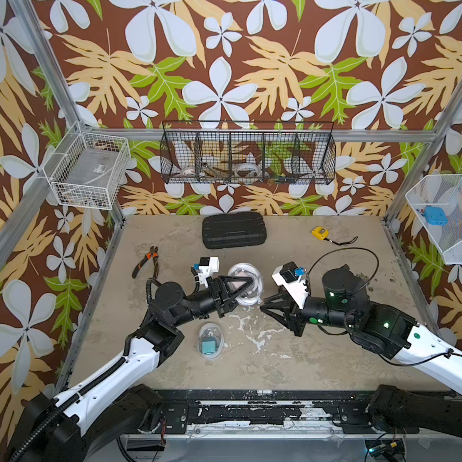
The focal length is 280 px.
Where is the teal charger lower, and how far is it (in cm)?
(208, 347), 85.2 cm
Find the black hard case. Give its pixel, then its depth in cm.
(220, 230), 111.7 cm
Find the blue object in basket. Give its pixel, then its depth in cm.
(437, 216), 87.2 cm
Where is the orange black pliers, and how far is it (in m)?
(153, 254), 1.096 m
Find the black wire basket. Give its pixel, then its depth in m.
(207, 152), 1.000 m
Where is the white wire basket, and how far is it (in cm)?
(86, 170), 86.7 cm
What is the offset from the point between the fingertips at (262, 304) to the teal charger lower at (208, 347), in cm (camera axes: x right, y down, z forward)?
-14.6, 17.3, 20.0
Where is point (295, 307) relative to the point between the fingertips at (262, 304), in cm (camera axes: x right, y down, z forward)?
5.9, -1.2, -8.8
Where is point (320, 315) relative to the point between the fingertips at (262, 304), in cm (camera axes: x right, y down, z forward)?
10.9, 0.3, -9.4
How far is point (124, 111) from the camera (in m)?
0.90
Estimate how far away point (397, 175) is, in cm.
111.4
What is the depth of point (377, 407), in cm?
65.6
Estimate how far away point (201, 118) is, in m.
0.92
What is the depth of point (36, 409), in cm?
41.2
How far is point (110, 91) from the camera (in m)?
0.86
